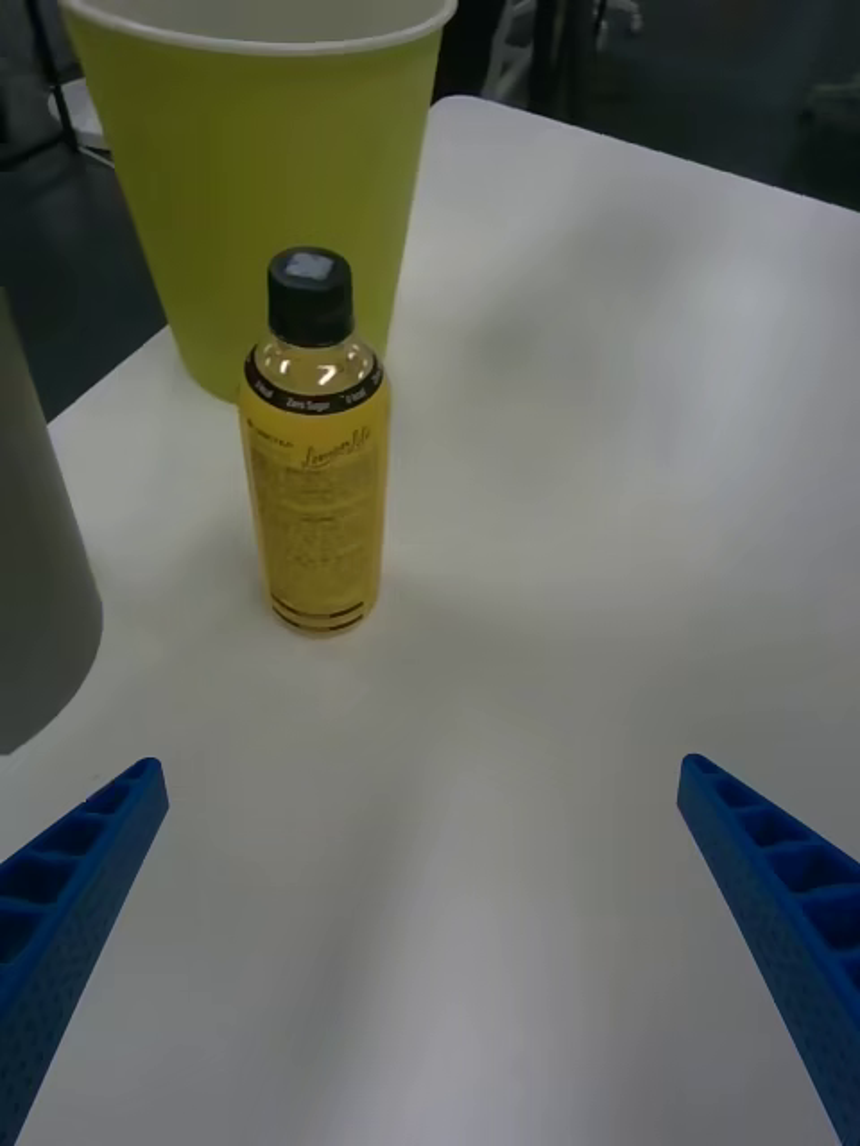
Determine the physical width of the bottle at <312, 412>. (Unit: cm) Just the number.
5.9
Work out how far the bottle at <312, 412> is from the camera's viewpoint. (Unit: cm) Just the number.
26.5
